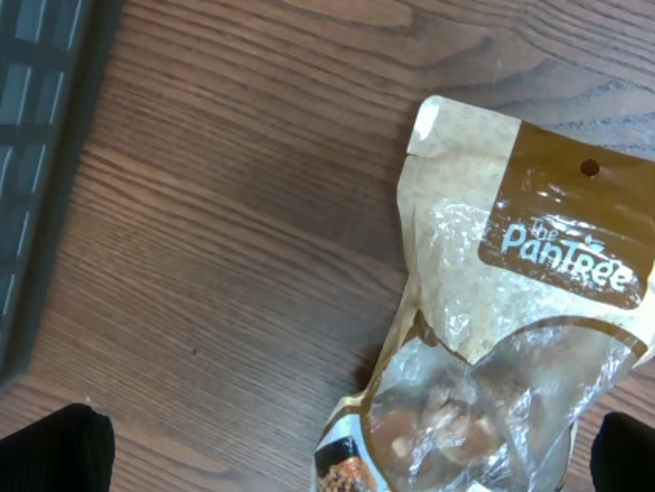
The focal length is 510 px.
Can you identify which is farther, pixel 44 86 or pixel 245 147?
pixel 245 147

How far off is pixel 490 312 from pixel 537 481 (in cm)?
7.9

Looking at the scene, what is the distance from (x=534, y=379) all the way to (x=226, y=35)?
0.229 m

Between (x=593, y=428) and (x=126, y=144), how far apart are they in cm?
30.1

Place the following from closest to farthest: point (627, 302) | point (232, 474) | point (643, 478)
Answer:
point (643, 478) < point (627, 302) < point (232, 474)

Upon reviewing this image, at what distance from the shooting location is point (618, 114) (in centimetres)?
23.1

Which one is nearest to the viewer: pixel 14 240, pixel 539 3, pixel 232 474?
pixel 539 3

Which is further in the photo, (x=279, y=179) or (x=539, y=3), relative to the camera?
(x=279, y=179)

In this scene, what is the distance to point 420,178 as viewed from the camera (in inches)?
8.87

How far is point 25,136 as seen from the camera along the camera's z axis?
23.5 centimetres

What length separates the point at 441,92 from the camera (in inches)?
9.77

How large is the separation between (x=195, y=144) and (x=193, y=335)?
4.44 inches

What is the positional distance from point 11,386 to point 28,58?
0.769 feet

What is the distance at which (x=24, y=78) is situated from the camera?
219mm

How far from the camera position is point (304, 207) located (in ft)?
0.904

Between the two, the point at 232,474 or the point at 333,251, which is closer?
the point at 333,251

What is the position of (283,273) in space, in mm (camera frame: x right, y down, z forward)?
(-24, 15, 285)

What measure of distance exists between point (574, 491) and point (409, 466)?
10.0 centimetres

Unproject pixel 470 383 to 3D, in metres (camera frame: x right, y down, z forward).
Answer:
(0.068, 0.065, 0.235)

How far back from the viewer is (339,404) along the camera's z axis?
26.6cm

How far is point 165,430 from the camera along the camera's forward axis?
324mm

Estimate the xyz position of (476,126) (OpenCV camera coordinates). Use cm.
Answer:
(6.5, -5.2, 21.8)

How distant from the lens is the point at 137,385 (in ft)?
1.060
